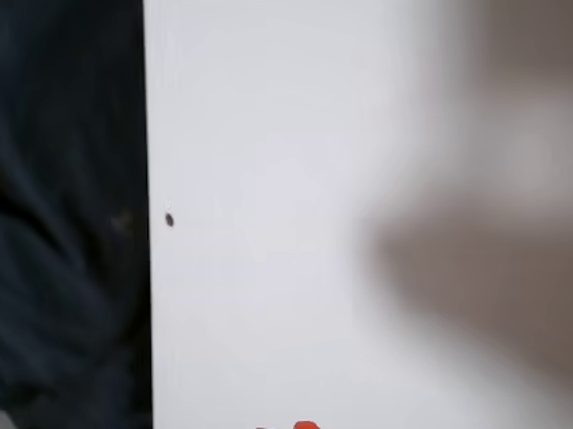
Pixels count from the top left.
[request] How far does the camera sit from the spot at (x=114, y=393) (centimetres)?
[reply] 56.2 centimetres
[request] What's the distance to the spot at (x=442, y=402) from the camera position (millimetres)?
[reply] 167 millimetres
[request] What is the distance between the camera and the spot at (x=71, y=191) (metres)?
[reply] 0.352 metres
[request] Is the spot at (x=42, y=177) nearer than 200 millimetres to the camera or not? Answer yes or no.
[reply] no
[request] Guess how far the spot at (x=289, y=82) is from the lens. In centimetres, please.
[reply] 16.8 centimetres
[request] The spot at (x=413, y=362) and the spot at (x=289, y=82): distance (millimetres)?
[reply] 110 millimetres
